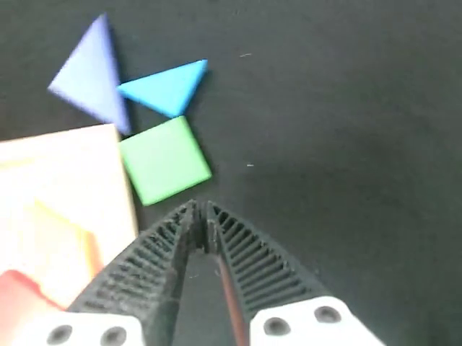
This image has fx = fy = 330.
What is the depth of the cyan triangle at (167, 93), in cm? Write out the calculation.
Real size: about 2.6 cm
Edges: (161, 71), (175, 117)
Size in the image = sqrt((175 - 161)^2 + (117 - 71)^2) = 48 px
Distance from the camera = focal length * real size / size in the image = 330 * 2.6 / 48 = 17.9 cm
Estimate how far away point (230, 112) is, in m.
0.180
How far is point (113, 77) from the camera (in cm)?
18.1
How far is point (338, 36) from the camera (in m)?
0.184
